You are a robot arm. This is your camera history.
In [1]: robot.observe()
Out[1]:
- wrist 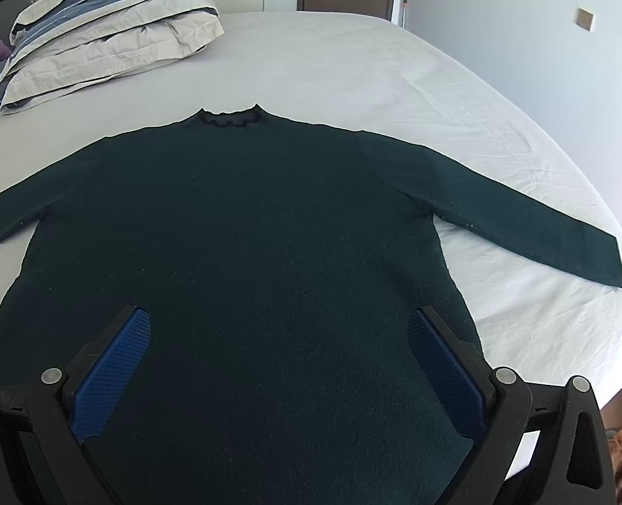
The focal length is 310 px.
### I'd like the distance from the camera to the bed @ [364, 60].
710 mm

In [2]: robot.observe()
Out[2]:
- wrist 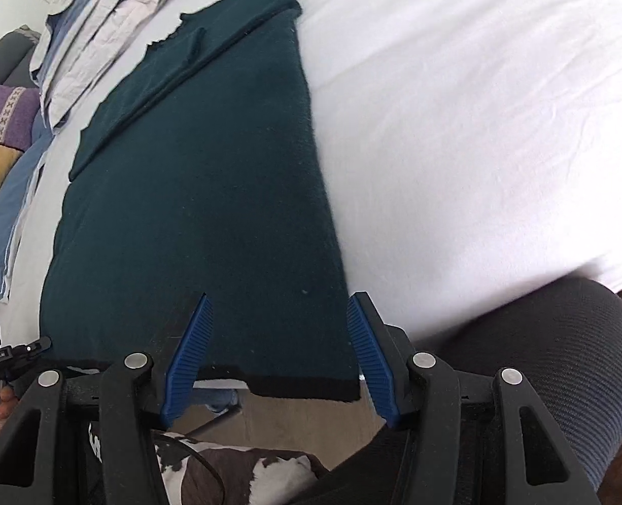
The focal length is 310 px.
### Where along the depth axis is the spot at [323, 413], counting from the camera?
590 mm

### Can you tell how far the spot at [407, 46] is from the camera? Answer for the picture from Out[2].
167 mm

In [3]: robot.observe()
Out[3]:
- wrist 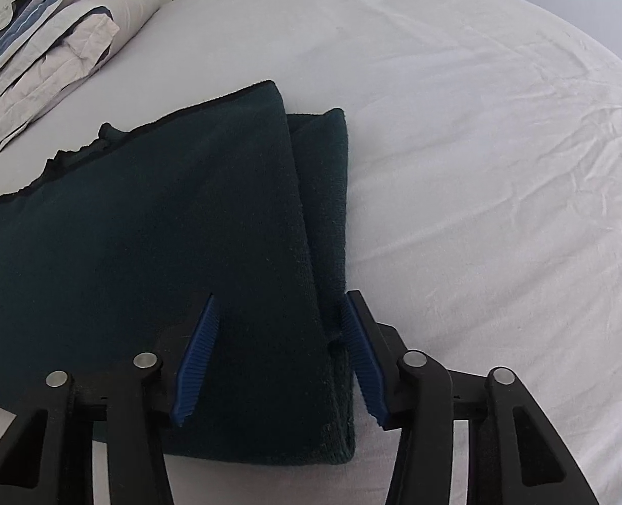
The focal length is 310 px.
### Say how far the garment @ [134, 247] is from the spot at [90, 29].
587 mm

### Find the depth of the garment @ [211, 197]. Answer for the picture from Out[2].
205 mm

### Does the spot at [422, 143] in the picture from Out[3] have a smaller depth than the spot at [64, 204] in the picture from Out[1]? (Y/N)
Y

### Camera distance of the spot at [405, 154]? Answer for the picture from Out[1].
421 mm

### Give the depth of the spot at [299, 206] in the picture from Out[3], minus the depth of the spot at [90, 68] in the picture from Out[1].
-394 mm

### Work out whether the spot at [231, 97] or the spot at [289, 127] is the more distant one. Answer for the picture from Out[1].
the spot at [231, 97]

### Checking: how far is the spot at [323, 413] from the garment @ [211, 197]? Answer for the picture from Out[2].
542 mm

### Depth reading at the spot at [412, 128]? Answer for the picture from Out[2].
151 mm

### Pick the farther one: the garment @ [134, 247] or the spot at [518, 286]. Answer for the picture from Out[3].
the garment @ [134, 247]

